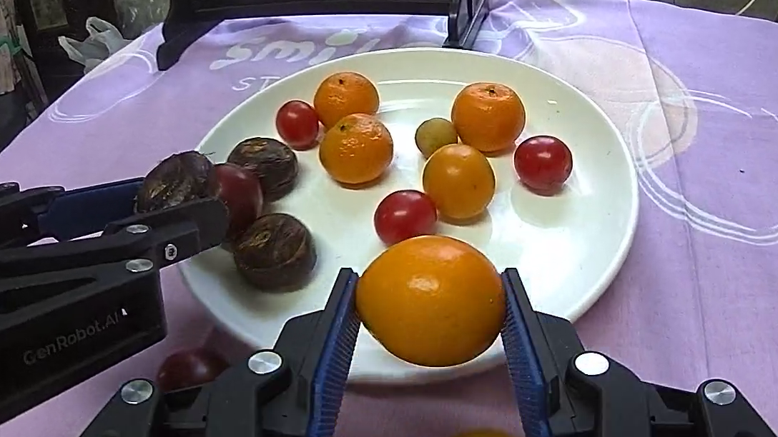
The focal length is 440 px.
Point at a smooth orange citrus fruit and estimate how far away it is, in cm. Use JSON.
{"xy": [429, 296], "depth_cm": 9.8}
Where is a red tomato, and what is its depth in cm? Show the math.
Position in the image: (544, 161)
Edge pixels: (522, 142), (563, 183)
Size in the image = sqrt((563 - 522)^2 + (183 - 142)^2) = 58 px
Actual size: about 3.2 cm
Depth = focal length * actual size / size in the image = 440 * 3.2 / 58 = 24.3 cm
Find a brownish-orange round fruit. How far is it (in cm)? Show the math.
Position in the image: (357, 145)
Edge pixels: (329, 172), (385, 126)
Size in the image = sqrt((385 - 329)^2 + (172 - 126)^2) = 72 px
Actual size: about 4.2 cm
Depth = focal length * actual size / size in the image = 440 * 4.2 / 72 = 25.7 cm
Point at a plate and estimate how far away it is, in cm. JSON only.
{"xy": [568, 242], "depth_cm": 21.3}
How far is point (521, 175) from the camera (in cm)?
24.1
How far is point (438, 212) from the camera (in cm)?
23.4
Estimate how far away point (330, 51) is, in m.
0.40
